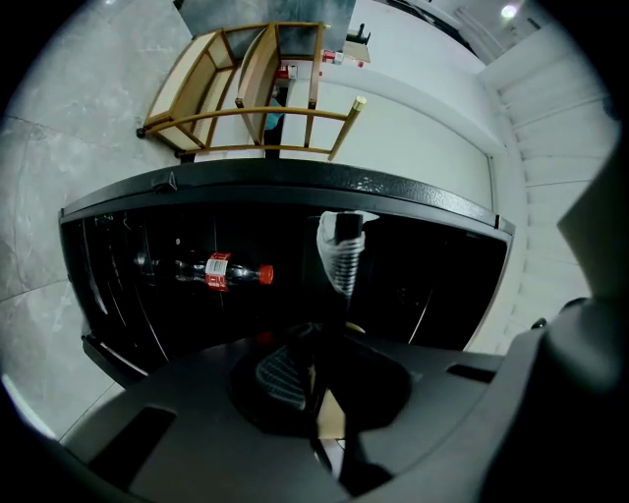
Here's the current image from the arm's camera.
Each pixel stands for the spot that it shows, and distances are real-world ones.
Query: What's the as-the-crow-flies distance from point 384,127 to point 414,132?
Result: About 25.6 centimetres.
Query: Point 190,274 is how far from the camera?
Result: About 18.9 centimetres.
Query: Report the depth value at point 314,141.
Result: About 75.3 centimetres.
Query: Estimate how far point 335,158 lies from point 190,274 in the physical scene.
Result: About 88.4 centimetres.
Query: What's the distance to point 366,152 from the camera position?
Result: About 78.7 centimetres.
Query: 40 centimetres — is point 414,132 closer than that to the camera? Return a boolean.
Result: False
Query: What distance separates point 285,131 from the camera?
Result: About 72.8 centimetres.
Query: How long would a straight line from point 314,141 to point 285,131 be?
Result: About 18.4 centimetres.
